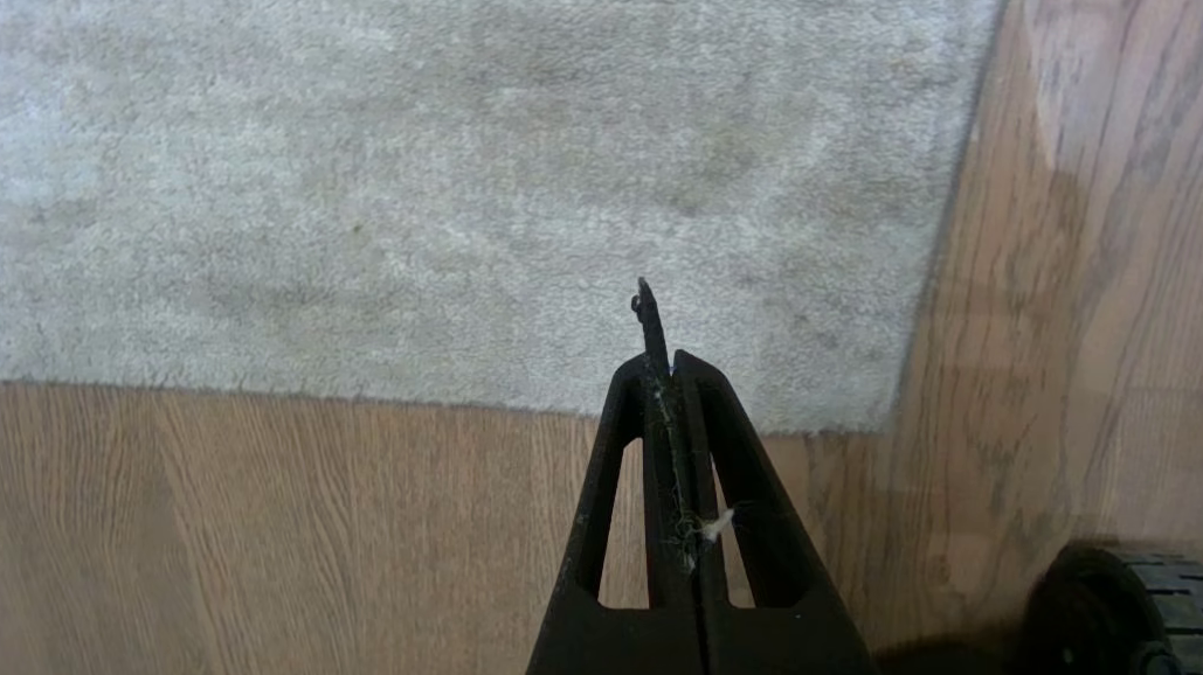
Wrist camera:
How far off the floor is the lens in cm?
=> It's 45.8 cm up.
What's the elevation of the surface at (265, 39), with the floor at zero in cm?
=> Its height is 1.7 cm.
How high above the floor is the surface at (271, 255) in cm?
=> Its height is 1.6 cm.
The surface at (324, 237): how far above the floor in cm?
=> Its height is 1.6 cm.
